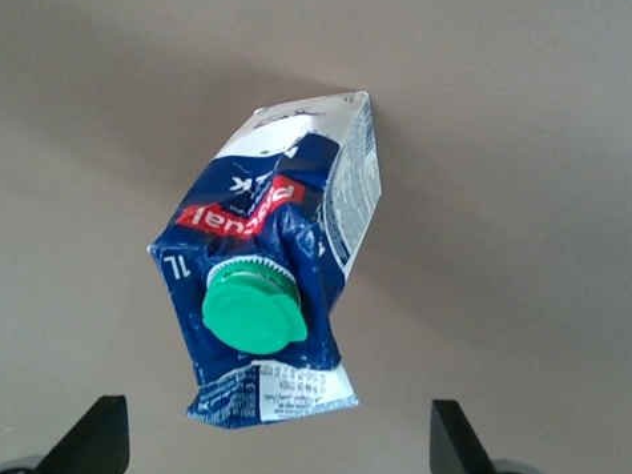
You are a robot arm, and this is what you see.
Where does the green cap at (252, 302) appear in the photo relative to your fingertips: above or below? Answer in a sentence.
The green cap at (252, 302) appears above the fingertips in the photo.
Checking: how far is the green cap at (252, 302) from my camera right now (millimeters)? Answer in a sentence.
The camera is 159 mm from the green cap at (252, 302).
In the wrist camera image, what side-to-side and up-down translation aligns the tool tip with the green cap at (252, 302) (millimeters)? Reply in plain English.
Needs 10 mm left and 36 mm up to point at the green cap at (252, 302).
